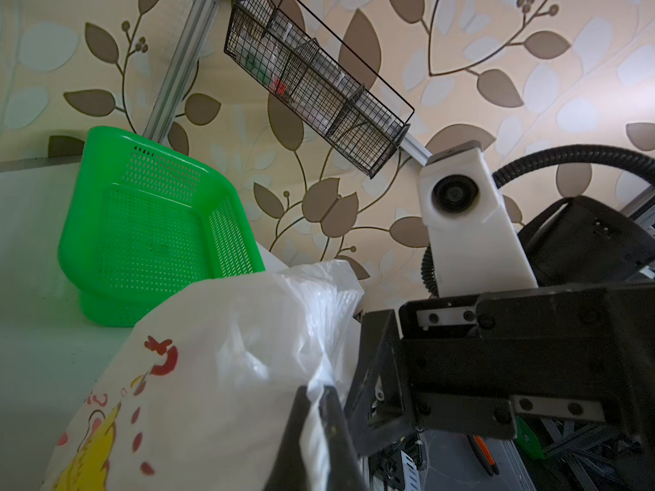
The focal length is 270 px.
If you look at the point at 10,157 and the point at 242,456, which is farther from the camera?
the point at 10,157

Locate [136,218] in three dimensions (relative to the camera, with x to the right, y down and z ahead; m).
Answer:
(-0.351, -0.047, 0.487)

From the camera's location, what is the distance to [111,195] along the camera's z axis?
0.485m

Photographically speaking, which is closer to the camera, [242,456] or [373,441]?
[242,456]

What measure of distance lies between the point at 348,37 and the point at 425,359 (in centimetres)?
64.1

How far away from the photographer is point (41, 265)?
338mm

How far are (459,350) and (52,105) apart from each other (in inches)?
25.96

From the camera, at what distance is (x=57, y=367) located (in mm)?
280

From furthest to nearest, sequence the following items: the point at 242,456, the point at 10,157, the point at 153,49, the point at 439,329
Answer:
the point at 153,49
the point at 10,157
the point at 439,329
the point at 242,456

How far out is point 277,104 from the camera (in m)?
0.659

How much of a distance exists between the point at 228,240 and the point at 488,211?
1.578 feet

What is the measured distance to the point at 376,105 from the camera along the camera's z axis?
60.8 cm

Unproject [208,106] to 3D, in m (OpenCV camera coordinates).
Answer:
(-0.301, -0.329, 0.678)

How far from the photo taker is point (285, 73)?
491mm

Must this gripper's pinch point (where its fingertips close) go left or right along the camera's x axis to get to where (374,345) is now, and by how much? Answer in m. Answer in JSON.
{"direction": "right", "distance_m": 0.030}

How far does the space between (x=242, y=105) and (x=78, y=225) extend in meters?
0.481

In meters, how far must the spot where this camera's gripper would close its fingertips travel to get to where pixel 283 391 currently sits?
0.019

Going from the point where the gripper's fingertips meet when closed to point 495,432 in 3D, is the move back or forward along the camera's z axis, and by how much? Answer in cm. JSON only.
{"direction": "forward", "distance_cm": 5.4}

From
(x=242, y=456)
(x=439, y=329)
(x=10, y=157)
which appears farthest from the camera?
(x=10, y=157)

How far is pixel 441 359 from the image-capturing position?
172 mm

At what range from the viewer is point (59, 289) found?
33.2 centimetres

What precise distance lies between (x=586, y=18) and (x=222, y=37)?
2.456 ft

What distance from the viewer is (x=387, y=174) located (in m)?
0.684

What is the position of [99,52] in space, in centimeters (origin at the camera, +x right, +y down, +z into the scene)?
(-39.5, -31.3, 45.6)

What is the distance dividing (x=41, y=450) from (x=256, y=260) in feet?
1.019

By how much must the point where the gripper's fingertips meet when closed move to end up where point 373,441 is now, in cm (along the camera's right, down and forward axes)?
(2.6, 4.0, 3.9)

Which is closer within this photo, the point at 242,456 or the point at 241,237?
the point at 242,456
